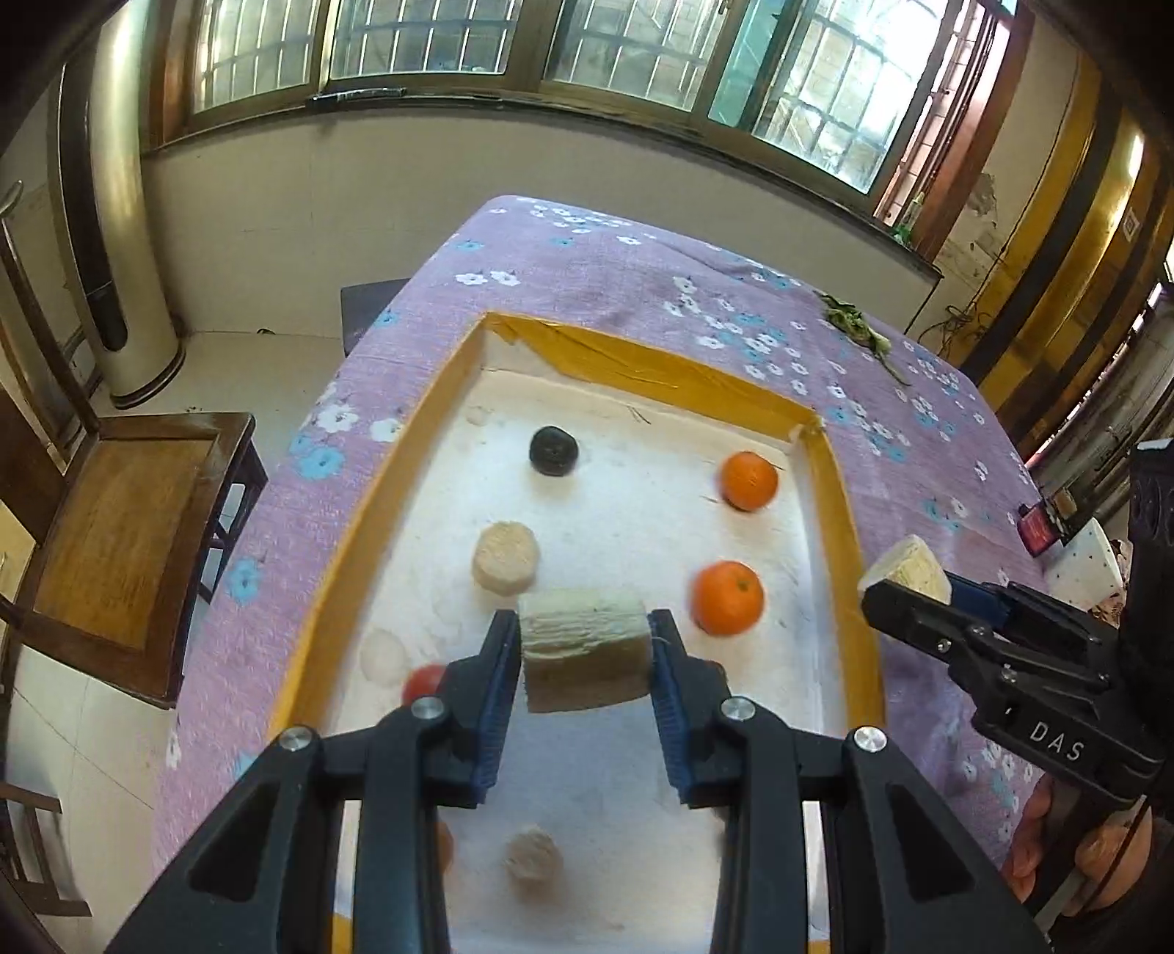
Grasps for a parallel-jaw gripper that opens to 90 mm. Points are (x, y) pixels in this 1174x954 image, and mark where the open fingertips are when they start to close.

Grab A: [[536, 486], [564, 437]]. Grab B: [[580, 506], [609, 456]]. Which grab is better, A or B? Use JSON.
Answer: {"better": "A", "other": "misses"}

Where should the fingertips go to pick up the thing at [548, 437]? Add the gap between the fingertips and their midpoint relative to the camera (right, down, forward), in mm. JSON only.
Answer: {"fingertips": [[507, 470], [589, 446]], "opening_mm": 50, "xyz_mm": [-16, -25, 240]}

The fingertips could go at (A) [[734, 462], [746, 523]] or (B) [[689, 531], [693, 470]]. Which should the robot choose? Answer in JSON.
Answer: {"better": "A", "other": "misses"}

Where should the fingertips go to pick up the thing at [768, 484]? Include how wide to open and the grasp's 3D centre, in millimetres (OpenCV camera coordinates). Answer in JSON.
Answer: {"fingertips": [[702, 462], [780, 517]], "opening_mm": 57, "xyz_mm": [96, -9, 255]}

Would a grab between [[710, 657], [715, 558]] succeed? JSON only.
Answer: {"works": true}

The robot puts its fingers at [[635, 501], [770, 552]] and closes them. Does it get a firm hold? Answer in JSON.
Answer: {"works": false, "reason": "misses"}

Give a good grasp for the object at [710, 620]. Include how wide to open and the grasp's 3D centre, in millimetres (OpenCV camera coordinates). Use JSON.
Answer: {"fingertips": [[682, 564], [756, 651]], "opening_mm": 57, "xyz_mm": [67, 49, 206]}

